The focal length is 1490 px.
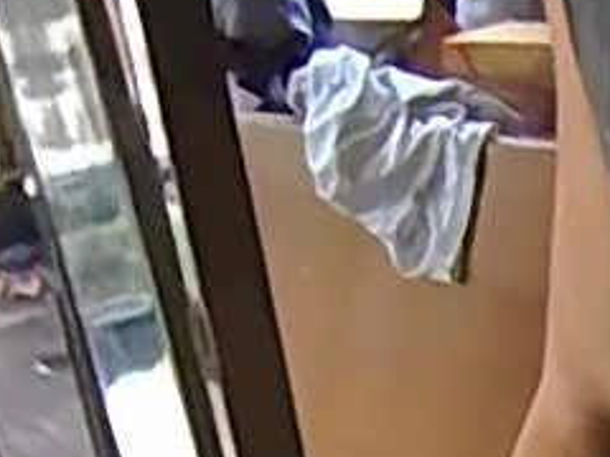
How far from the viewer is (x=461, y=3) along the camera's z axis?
1.978m

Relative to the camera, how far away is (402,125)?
147.6 cm

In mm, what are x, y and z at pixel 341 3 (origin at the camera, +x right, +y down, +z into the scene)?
(74, -435, 2936)

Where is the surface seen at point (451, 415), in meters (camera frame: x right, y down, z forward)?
(0.143, 0.184, 1.463)

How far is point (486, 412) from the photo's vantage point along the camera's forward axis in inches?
57.53

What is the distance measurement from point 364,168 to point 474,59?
1.036ft

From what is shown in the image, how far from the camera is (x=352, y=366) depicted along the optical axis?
4.929 ft

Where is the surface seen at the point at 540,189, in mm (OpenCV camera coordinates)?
(229, -39, 1450)

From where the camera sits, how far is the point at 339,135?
4.843ft

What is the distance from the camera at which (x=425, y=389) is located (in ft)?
4.812

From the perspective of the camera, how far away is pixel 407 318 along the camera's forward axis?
1.498 meters

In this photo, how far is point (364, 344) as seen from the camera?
1510mm

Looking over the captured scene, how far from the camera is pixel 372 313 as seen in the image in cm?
152.0

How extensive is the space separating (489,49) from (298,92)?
0.920 feet
